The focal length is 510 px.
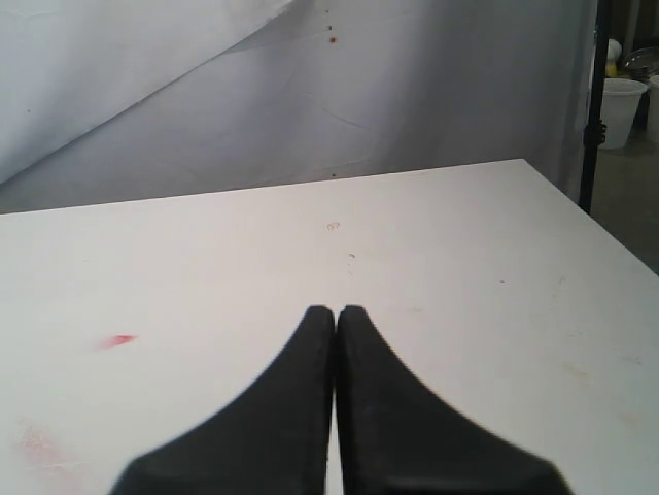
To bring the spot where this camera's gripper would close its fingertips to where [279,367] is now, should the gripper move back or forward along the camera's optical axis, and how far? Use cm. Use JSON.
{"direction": "back", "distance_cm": 3.4}

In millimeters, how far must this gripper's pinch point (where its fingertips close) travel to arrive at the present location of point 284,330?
331

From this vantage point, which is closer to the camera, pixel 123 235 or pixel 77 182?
pixel 123 235

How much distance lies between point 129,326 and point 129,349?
1.30 inches

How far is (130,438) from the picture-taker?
0.35 meters

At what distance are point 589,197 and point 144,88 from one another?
896mm

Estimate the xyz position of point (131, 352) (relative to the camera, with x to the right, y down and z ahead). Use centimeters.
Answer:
(-16.7, 10.6, 43.3)

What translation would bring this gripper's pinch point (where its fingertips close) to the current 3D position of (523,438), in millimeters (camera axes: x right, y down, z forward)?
(126, 105, 214)

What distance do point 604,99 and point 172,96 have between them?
263.9 cm

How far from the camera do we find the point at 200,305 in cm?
48.3

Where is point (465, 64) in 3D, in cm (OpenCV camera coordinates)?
(26.1, -30.8, 97.1)

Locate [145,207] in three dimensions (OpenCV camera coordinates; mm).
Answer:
(-244, -25, 678)

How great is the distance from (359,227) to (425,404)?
0.52 m

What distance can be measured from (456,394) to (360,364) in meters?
0.31

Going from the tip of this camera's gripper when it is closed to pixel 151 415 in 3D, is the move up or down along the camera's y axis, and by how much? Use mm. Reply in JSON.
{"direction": "down", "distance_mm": 103}

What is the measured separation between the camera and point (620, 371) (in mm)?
379

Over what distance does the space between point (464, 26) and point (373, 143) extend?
27.0 centimetres

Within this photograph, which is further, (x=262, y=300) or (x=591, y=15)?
(x=591, y=15)

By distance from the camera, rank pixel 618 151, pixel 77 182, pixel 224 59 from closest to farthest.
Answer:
pixel 224 59 < pixel 77 182 < pixel 618 151

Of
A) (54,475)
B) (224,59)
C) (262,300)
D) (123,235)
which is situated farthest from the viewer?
(224,59)

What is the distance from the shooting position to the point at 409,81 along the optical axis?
3.194 ft

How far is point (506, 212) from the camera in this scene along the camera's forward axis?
600 millimetres

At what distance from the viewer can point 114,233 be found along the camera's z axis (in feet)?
2.04

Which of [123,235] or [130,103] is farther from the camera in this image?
[130,103]

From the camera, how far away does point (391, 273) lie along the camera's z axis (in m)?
0.51

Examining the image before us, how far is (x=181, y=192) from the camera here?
1.02m

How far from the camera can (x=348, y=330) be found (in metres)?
0.10
